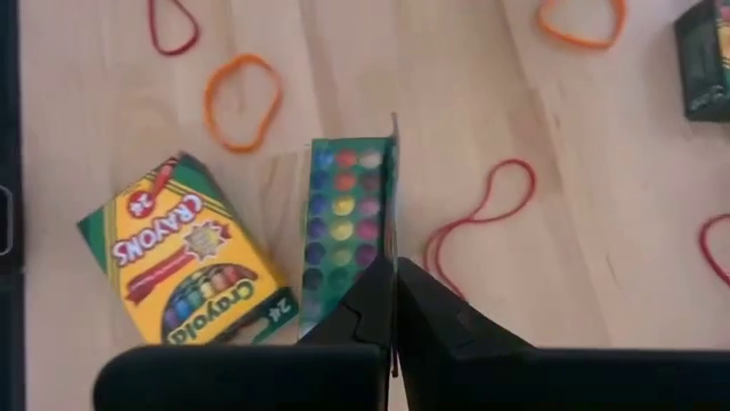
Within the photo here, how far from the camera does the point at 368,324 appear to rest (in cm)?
6.6

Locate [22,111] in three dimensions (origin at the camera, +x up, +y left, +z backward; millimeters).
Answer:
(64, 228, -246)

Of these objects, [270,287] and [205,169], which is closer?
[270,287]

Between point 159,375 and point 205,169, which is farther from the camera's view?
point 205,169

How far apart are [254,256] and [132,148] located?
0.119 meters

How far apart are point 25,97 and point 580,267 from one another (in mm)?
374

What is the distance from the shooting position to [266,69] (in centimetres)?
24.9

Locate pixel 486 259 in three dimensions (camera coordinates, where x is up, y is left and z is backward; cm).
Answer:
(-3.1, -7.4, -22.1)

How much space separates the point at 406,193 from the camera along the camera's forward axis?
9.05 inches

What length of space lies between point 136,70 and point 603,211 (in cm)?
31.8

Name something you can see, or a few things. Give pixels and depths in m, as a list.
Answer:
- crayon box (345, 217): 0.118 m

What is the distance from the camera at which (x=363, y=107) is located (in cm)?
24.2

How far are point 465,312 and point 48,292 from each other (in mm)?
260

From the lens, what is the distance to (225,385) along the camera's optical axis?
3.6 centimetres

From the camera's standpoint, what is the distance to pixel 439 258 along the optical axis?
22.1 cm

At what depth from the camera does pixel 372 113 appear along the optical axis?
0.790 ft

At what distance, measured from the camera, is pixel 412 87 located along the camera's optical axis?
24.4 cm

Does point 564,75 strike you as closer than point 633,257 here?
No
